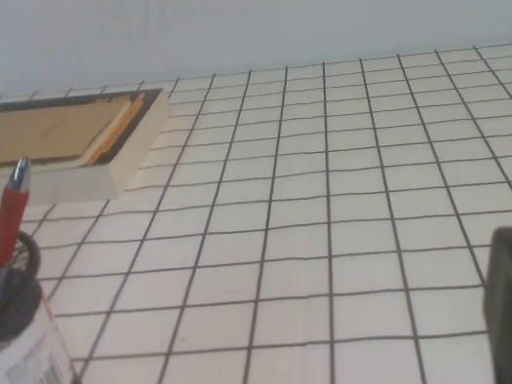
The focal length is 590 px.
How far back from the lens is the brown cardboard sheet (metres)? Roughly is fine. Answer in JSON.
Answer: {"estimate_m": 0.55}
